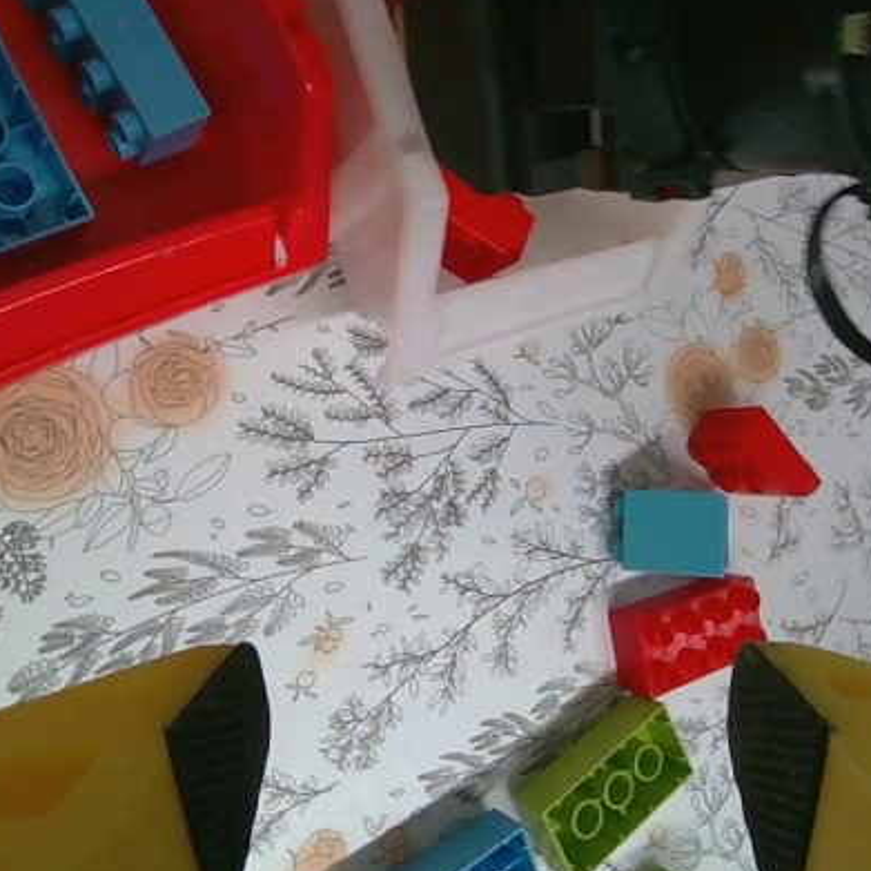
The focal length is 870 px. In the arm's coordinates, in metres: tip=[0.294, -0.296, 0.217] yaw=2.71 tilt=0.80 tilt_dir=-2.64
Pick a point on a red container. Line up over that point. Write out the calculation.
Red container: at (96, 312)
Where the gripper would land: (155, 573)
Gap right in the picture ≈ -0.026 m
Gap up in the picture ≈ 0.071 m
Picture right, in the arm's axes = (cos(yaw), sin(yaw)) = (cos(2.71), sin(2.71)) = (-0.908, 0.418)
Picture up, in the arm's axes = (-sin(yaw), cos(yaw)) = (-0.418, -0.908)
Move = gap right × picture right + gap up × picture up = -0.026 × (-0.908, 0.418) + 0.071 × (-0.418, -0.908) = (-0.006, -0.075) m
Goal = tip + move = (0.294, -0.296) + (-0.006, -0.075) = (0.288, -0.371) m
Length of the move = √((-0.006)² + (-0.075)²) = 0.075 m
Lined up already (within 0.02 m)? 0.075 ≥ 0.02, so no
